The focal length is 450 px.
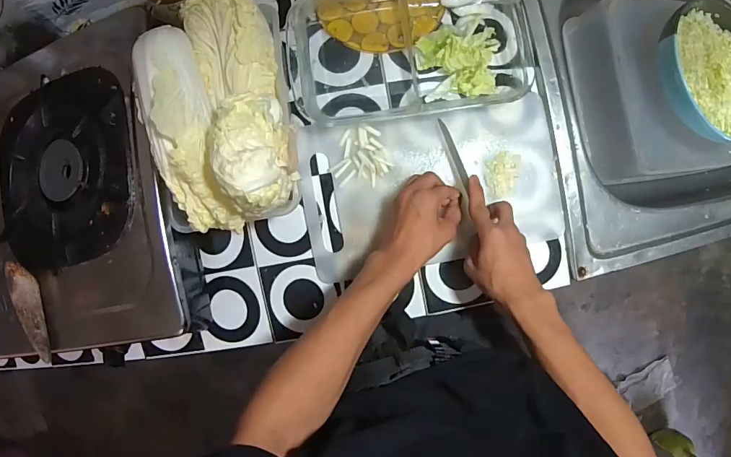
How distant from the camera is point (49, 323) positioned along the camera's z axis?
0.456m

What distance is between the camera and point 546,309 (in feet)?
1.418

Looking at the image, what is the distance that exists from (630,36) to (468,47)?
0.793 feet

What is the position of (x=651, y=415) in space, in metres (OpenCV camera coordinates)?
(1.073, 0.732, 1.334)

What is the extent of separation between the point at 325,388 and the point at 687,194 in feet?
2.129

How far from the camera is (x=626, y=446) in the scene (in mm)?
302

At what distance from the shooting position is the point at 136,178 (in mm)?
432

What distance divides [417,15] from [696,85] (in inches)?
14.94

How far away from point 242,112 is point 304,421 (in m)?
0.281

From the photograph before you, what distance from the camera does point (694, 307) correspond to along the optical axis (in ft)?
4.396

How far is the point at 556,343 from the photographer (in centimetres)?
41.1

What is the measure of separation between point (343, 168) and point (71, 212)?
33.7cm

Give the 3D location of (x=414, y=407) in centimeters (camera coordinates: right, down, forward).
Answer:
(4.1, 16.1, 37.6)

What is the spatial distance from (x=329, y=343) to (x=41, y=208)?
0.389 meters

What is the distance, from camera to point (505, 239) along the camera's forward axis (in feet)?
1.515

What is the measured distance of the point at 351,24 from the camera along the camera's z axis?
20.83 inches

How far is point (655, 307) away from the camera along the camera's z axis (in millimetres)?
1339

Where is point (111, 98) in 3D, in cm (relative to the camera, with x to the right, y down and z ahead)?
(-28.3, -14.0, 41.7)
